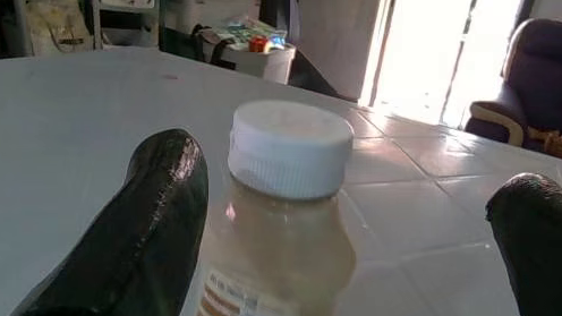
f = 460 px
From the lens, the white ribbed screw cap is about 138 mm away.
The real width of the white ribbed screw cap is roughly 37 mm.
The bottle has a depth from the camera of 149 mm.
